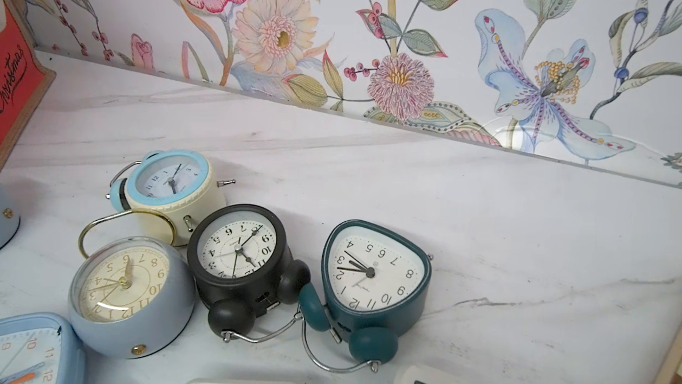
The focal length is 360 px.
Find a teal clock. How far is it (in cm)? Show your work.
Pixel: (377, 272)
Edge pixels: (322, 281), (410, 327)
Size in the image = sqrt((410 - 322)**2 + (327 - 281)**2) = 99 px
Actual size ~ 7.5 cm
Depth = focal length * actual size / size in the image = 360 * 7.5 / 99 = 27.3 cm
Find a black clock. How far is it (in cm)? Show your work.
Pixel: (247, 272)
Edge pixels: (209, 214), (267, 310)
Size in the image = sqrt((267 - 209)**2 + (310 - 214)**2) = 112 px
Actual size ~ 9.2 cm
Depth = focal length * actual size / size in the image = 360 * 9.2 / 112 = 29.6 cm
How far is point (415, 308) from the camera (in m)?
0.274
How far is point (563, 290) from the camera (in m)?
0.327
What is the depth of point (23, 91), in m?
0.520
